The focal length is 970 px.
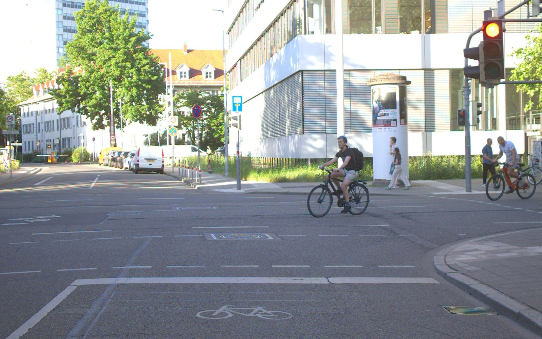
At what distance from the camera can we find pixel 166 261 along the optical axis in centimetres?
1324

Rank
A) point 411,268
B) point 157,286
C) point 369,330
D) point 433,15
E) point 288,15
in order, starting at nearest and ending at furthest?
1. point 369,330
2. point 157,286
3. point 411,268
4. point 433,15
5. point 288,15

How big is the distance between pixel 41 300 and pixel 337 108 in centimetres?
3761

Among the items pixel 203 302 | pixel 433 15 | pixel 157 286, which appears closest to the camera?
pixel 203 302

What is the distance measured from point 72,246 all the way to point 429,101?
112 ft

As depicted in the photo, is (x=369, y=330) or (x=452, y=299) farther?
(x=452, y=299)

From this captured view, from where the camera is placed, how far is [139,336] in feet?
26.4

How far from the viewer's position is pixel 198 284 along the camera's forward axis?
11240 millimetres

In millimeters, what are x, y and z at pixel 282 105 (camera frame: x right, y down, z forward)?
(785, -3645, 58589)

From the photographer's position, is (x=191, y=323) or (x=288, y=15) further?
(x=288, y=15)

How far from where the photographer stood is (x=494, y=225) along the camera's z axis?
1882 centimetres

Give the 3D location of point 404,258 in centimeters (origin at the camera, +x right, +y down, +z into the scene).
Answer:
(193, 131, 1385)

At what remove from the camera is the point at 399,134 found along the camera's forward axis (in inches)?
1421

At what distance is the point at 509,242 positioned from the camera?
51.2 ft

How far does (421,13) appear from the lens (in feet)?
174

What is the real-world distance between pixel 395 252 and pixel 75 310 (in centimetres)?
644

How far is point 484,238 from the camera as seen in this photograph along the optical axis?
16.6 metres

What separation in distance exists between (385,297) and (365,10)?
1695 inches

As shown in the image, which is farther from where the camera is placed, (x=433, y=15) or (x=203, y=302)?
(x=433, y=15)

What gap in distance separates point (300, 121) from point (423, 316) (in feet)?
137

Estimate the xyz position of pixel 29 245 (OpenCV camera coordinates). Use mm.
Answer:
(-4026, 1330, 16220)

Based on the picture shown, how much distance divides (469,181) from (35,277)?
2793cm

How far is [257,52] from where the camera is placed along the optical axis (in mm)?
74340
